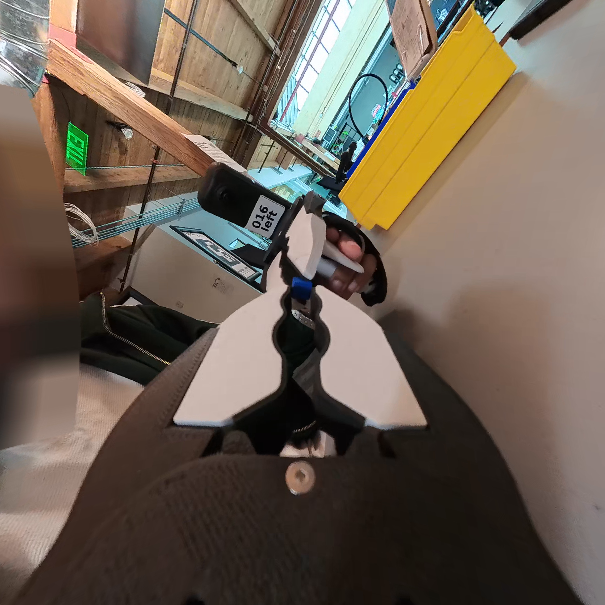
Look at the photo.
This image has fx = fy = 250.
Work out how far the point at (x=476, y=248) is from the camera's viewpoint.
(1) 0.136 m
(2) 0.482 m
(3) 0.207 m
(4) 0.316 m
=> 3
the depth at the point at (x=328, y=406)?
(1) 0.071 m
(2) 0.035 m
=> 1
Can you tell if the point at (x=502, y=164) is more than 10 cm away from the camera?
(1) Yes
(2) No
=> 1
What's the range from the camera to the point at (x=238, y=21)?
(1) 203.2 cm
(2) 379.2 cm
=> 2
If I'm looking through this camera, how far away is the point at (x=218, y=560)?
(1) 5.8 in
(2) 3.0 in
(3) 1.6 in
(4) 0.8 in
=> 3
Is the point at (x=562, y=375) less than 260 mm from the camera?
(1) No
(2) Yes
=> 2
